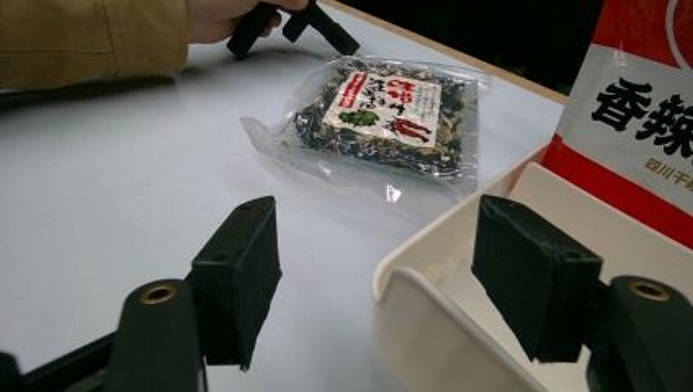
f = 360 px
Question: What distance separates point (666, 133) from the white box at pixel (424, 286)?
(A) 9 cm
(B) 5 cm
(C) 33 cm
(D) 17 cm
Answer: D

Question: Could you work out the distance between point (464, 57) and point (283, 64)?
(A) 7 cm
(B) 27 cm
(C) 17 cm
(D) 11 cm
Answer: B

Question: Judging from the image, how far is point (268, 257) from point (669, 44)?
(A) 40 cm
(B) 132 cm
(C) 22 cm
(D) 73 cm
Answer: C

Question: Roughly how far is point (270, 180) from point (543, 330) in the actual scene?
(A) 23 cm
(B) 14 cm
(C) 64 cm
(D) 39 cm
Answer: A

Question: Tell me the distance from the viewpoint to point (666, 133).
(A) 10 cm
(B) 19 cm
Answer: B

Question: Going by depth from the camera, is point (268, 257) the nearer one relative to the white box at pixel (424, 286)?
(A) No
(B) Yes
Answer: B

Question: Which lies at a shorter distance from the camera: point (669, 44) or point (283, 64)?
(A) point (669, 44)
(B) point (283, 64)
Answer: A

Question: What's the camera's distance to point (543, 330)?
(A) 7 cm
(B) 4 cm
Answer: A

